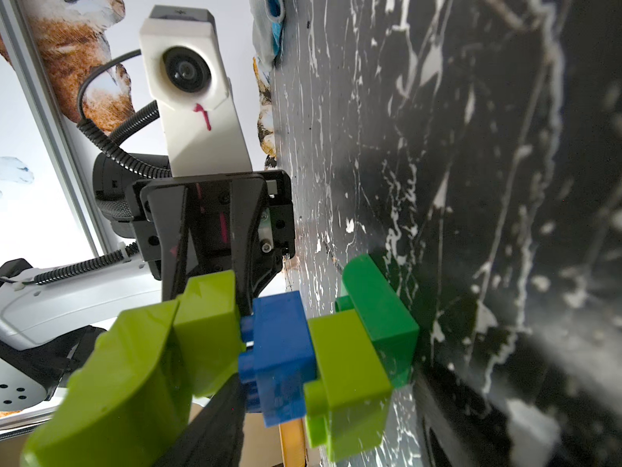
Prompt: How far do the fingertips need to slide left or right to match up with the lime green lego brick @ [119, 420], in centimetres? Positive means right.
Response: -5.1

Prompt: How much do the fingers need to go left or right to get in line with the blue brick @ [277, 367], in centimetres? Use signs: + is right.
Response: -1.8

